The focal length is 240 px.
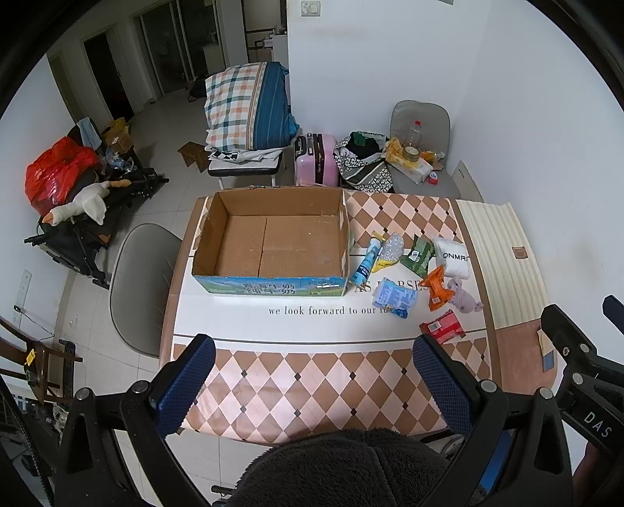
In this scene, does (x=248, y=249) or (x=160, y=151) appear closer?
(x=248, y=249)

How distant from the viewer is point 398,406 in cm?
46.7

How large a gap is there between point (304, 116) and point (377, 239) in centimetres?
103.7

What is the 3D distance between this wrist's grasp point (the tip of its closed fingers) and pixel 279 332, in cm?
44.5

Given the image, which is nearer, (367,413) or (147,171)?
(367,413)

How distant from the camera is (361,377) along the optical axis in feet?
1.643

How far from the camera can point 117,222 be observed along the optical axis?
5.419ft

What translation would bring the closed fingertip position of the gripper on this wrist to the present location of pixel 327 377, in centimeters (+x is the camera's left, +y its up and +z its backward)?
(-3.1, -22.0, -37.1)

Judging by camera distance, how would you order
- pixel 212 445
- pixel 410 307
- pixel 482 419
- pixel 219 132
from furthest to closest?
pixel 219 132, pixel 212 445, pixel 410 307, pixel 482 419

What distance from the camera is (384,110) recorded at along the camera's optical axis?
3.831 feet

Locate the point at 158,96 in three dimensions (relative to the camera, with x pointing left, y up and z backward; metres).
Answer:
(2.964, 3.214, -2.972)

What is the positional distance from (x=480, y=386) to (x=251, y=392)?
526 mm

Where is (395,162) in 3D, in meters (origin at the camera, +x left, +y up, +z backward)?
(-0.470, 0.588, -1.226)

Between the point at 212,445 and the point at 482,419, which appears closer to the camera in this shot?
the point at 482,419

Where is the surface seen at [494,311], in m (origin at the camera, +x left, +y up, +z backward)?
(-0.549, -0.141, -0.564)

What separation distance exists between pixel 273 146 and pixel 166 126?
2.453 metres

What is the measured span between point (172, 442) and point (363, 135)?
2162 millimetres

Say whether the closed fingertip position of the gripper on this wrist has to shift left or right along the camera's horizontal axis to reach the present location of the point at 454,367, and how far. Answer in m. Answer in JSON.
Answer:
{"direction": "right", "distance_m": 0.058}

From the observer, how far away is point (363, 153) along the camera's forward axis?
129.5 centimetres

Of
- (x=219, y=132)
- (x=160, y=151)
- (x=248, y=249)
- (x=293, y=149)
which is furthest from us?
(x=160, y=151)

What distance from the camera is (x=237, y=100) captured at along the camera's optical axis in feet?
3.528

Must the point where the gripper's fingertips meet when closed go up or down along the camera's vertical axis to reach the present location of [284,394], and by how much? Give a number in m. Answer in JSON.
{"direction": "down", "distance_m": 0.258}

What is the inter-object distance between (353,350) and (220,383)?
32.8cm

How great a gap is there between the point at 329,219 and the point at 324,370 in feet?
1.376

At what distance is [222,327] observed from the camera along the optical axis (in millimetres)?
552

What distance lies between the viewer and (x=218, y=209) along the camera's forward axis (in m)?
0.625

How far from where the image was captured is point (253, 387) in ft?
1.598
